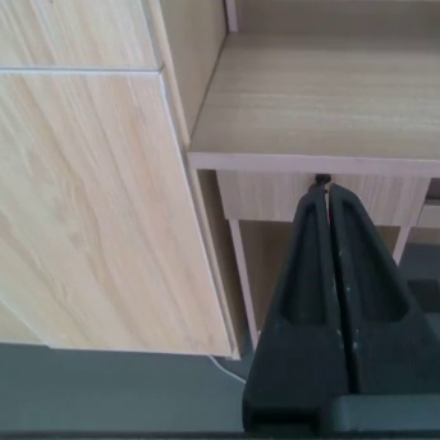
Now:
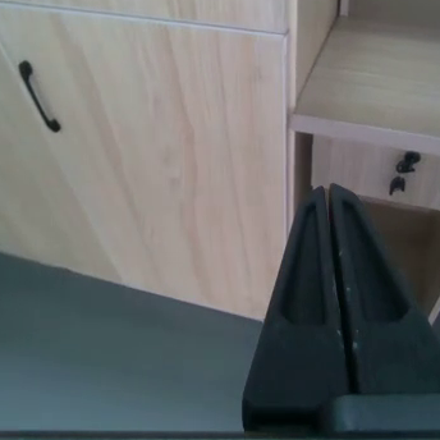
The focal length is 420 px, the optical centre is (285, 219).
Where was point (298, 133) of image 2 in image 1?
[200, 171]
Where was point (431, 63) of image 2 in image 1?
[330, 74]
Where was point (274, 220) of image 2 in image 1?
[194, 259]
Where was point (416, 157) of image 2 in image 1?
[327, 179]
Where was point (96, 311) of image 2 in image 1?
[21, 379]
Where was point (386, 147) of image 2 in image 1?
[296, 173]
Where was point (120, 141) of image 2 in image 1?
[1, 203]
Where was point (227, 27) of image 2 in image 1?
[92, 70]
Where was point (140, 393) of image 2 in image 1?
out of view
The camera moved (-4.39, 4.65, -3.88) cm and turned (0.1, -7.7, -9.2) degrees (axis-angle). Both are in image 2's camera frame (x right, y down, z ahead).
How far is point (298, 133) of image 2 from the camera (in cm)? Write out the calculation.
Match in image 1: (200, 171)
Lens distortion: small
With the camera's turn undone = (200, 171) rotated by (-0.1, 7.7, 9.2) degrees = (266, 164)
Parallax in x = 266 − 298 = -32 px
Pixels from centre = 266 − 285 = -19 px
Depth = (focal length × move right − pixels from centre × move ahead) / parallax = (420 × (-4.39) − (-19) × (-3.88)) / (-32) = (-1843.8 − 73.72) / (-32) = -1917.52 / (-32) = 59.9 cm
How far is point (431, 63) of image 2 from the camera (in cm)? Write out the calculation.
Match in image 1: (330, 74)
Lens distortion: small
With the camera's turn undone = (330, 74) rotated by (-0.1, 7.7, 9.2) degrees = (411, 85)
Parallax in y = 85 − 63 = 22 px
Pixels from centre = 85 − 219 = -134 px
Depth = (focal length × move down − pixels from centre × move ahead) / parallax = (420 × 4.65 − (-134) × (-3.88)) / 22 = (1953 − 519.92) / 22 = 1433.08 / 22 = 65.1 cm
